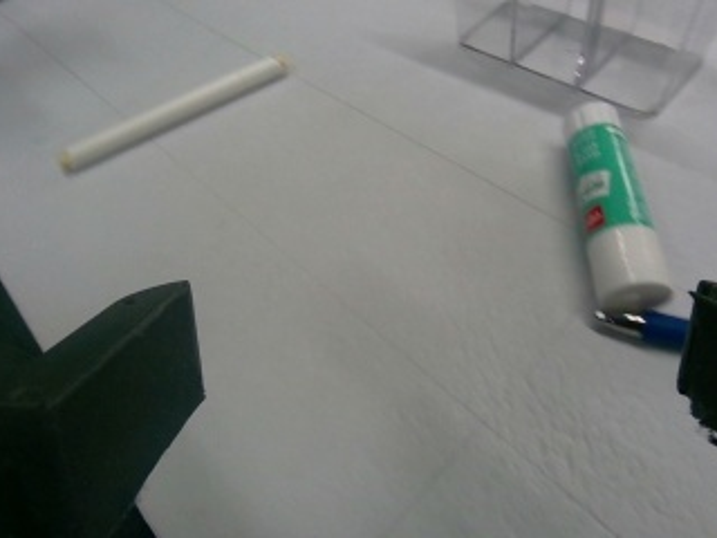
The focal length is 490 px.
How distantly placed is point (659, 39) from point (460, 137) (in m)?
0.133

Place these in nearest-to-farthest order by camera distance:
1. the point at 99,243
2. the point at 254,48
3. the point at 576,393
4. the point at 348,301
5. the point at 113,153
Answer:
the point at 576,393 < the point at 348,301 < the point at 99,243 < the point at 113,153 < the point at 254,48

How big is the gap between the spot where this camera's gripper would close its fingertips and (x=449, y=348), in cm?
8.6

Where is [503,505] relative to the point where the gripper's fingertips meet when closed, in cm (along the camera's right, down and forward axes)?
(3.1, 7.0, 4.7)

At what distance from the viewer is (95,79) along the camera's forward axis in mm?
357

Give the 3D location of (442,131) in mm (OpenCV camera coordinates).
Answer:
(45, -74, 259)

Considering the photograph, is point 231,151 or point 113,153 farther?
point 113,153

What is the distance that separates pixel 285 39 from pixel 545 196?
0.719 feet

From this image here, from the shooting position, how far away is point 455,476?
0.546 ft

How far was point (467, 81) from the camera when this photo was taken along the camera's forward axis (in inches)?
10.88

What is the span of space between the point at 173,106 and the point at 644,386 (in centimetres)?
29.3

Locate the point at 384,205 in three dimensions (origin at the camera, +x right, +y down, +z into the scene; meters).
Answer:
(0.013, -0.031, 0.239)

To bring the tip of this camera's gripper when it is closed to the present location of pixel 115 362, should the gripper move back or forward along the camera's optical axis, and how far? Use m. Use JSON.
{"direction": "back", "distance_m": 0.043}

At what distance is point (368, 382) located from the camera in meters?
0.192

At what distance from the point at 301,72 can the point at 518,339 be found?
0.727 ft

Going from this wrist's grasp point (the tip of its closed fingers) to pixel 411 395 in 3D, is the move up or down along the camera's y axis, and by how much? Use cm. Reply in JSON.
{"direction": "down", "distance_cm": 4.0}

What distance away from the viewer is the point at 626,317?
175 mm

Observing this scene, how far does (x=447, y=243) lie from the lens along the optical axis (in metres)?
0.219

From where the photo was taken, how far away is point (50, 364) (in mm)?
67

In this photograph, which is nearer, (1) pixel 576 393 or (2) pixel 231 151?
(1) pixel 576 393

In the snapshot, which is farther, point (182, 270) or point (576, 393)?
point (182, 270)

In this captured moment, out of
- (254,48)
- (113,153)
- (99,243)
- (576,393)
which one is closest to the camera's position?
(576,393)

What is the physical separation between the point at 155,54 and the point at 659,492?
0.393 m

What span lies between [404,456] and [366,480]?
0.016m

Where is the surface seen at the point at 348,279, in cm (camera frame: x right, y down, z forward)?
(-0.4, 0.5, 22.0)

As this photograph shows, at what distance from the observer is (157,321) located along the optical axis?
0.079m

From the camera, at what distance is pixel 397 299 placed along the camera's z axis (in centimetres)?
20.9
